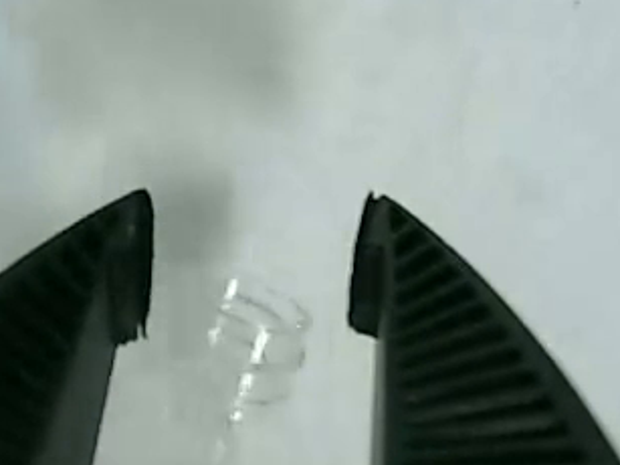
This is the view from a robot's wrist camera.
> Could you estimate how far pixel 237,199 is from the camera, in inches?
Roughly 6.0 inches
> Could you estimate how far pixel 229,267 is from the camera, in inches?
Roughly 6.1 inches
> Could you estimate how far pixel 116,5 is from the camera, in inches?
Roughly 5.2 inches
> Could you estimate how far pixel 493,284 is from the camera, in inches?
Roughly 6.7 inches
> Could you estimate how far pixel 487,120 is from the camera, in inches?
Roughly 6.3 inches
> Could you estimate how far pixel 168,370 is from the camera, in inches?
Roughly 6.3 inches
